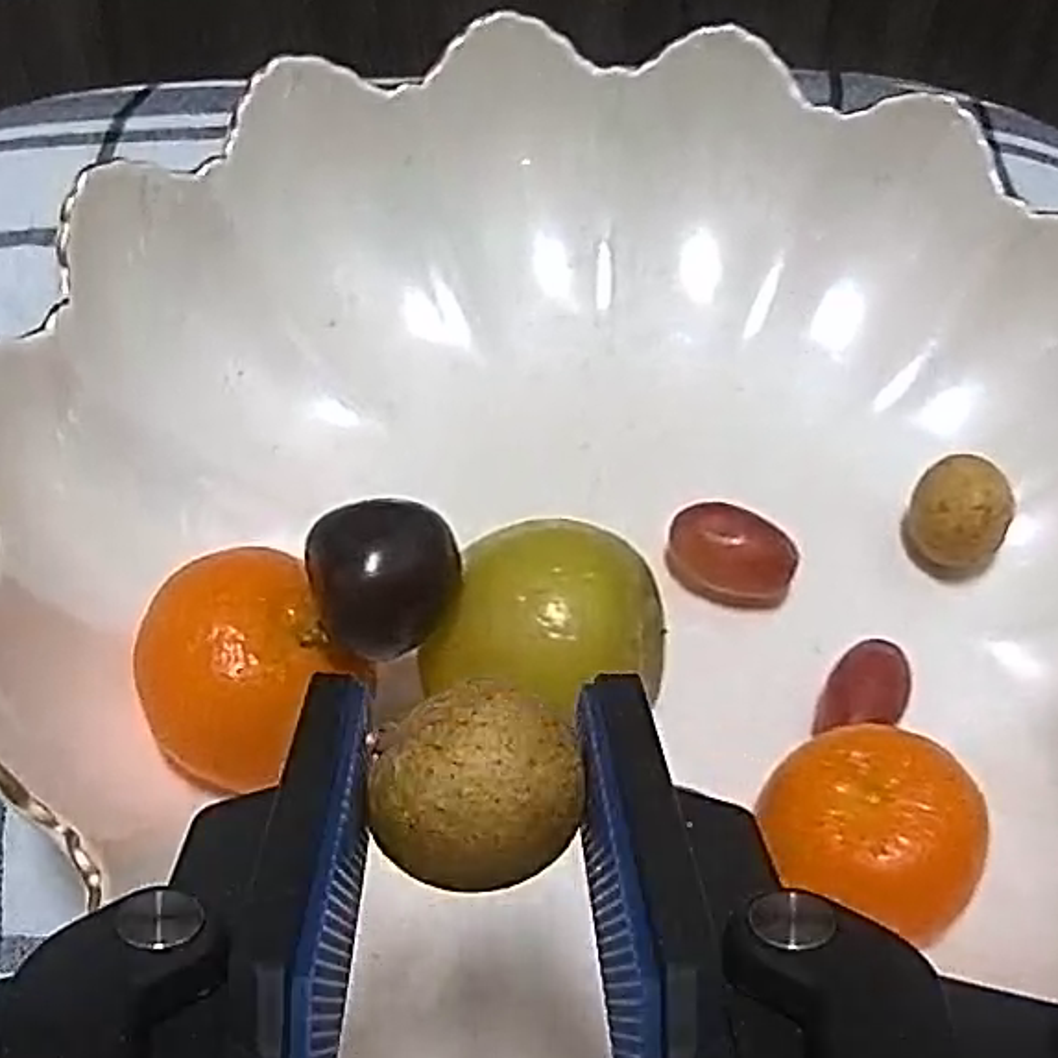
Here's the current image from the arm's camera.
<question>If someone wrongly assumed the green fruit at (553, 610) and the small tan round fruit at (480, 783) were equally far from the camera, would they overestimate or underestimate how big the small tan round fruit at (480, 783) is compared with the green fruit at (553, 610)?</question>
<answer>Overestimate.</answer>
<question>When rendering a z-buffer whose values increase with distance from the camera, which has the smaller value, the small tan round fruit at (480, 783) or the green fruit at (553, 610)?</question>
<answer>The small tan round fruit.</answer>
